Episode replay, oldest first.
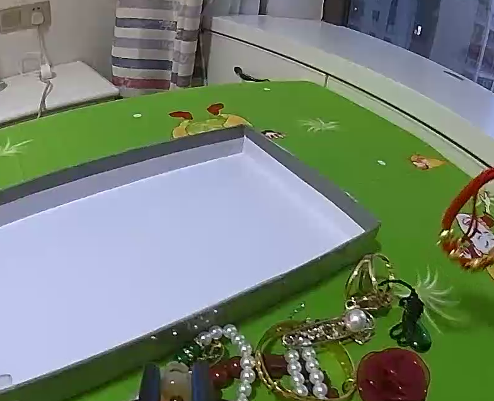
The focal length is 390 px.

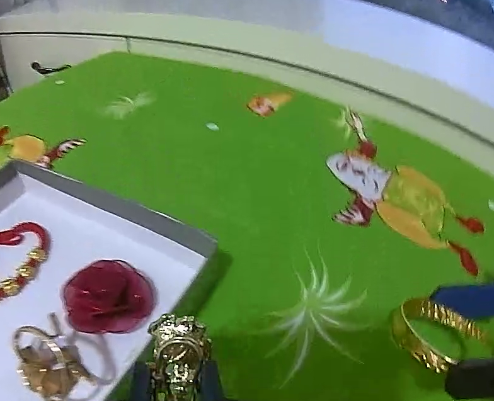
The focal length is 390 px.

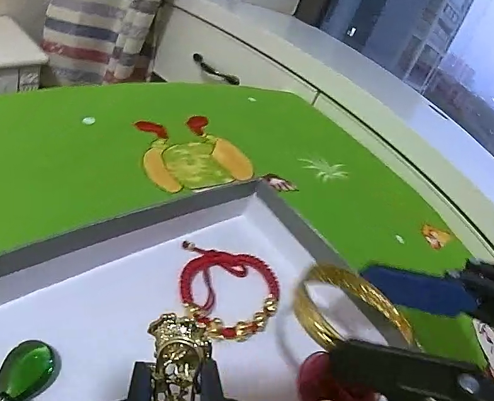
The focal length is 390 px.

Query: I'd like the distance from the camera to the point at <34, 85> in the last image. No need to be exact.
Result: That's 76cm.
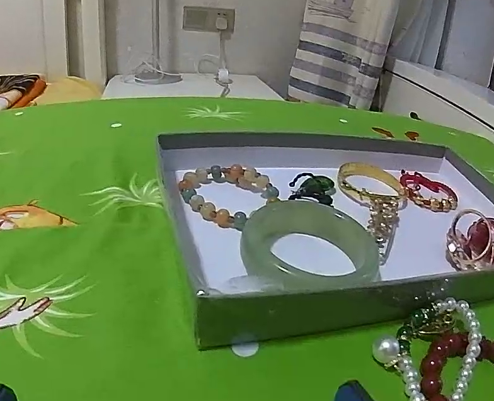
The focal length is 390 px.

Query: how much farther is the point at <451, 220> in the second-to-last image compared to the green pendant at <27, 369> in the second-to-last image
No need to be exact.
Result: My estimate is 31cm.
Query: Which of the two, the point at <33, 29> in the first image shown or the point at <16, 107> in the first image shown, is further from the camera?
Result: The point at <33, 29> in the first image shown is deeper.
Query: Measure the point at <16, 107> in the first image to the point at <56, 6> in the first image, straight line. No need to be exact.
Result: It's about 48cm.
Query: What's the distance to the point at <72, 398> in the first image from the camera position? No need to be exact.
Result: Maybe 17cm.
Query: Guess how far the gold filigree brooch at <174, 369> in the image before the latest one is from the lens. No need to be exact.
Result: The depth is 11cm.
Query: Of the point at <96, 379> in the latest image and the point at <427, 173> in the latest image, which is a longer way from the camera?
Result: The point at <427, 173> in the latest image is further.
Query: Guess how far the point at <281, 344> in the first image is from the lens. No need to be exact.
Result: Roughly 21cm.
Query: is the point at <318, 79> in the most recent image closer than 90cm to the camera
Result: Nope.
